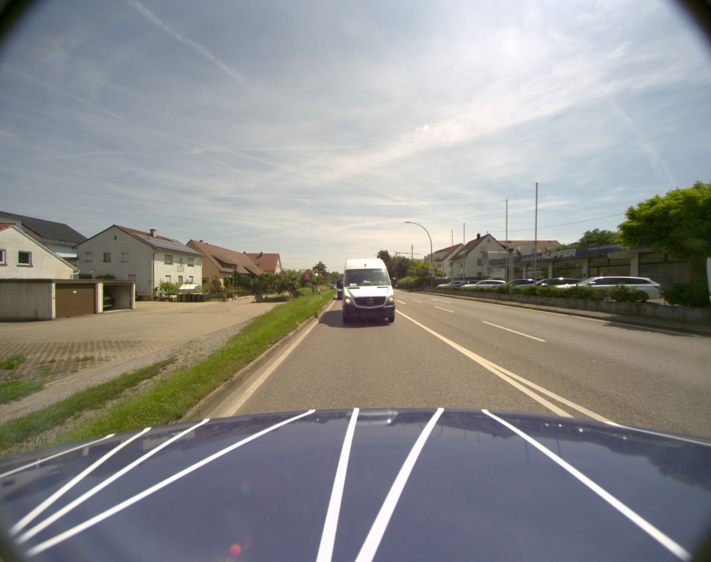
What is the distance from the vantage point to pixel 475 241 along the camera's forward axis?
194ft

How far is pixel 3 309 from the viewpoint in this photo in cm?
1528

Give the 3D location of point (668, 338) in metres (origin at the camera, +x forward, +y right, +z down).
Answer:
(6.49, 8.10, 1.42)

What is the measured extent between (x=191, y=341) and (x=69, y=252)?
39565 mm

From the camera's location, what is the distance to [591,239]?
153ft

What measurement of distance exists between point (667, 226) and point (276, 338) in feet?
40.4

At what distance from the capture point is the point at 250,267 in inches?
2478

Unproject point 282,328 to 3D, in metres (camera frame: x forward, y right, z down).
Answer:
(8.13, -2.44, 1.44)

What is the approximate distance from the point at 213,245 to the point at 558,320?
5954 centimetres

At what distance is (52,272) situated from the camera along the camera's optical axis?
20.4 m

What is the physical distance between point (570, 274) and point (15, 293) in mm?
56393

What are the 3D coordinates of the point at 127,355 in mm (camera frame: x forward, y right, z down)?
(7578, -6978, 2175)

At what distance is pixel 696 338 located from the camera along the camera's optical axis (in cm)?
624

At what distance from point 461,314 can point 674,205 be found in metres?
7.50

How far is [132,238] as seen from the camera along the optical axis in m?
30.7

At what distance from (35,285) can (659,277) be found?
4264 centimetres

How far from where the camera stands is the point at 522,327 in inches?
330

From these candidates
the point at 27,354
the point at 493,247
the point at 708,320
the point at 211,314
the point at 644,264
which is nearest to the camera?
the point at 708,320

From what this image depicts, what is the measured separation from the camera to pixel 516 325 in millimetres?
8887

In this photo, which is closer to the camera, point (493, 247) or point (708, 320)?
point (708, 320)

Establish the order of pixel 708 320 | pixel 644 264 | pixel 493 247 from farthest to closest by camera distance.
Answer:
pixel 493 247, pixel 644 264, pixel 708 320

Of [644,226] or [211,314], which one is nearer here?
[644,226]

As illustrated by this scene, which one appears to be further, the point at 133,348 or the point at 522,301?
the point at 522,301
